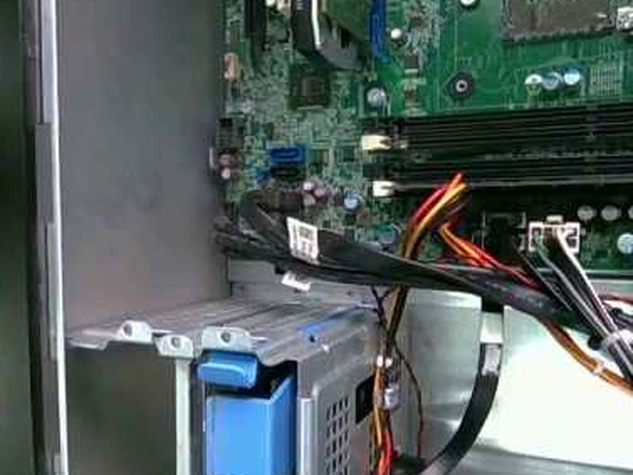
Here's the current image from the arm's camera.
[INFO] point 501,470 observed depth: 32.3 centimeters
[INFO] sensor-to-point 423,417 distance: 33.3 centimeters
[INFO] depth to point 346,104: 32.7 centimeters
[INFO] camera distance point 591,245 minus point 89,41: 3.9 centimeters
